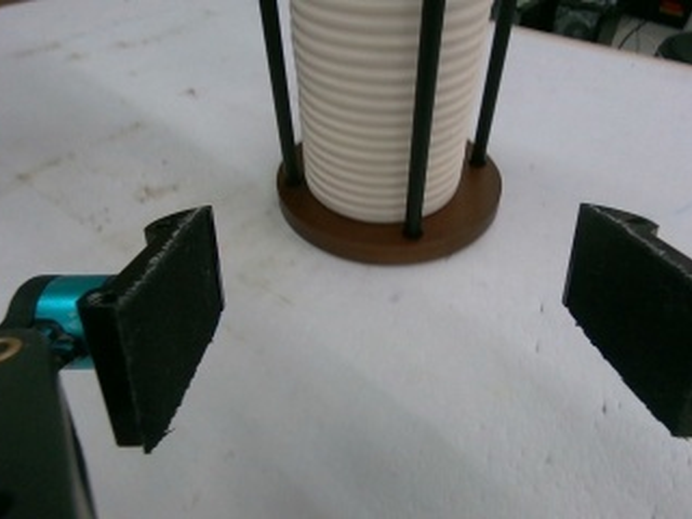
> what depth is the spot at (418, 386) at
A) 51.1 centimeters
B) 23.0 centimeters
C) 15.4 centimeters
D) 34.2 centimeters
C) 15.4 centimeters
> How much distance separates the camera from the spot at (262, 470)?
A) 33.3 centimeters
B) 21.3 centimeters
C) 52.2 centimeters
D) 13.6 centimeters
D) 13.6 centimeters
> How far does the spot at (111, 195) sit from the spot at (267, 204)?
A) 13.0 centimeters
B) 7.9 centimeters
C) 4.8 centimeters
B) 7.9 centimeters
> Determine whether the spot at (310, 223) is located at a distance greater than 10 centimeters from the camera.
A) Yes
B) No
A) Yes
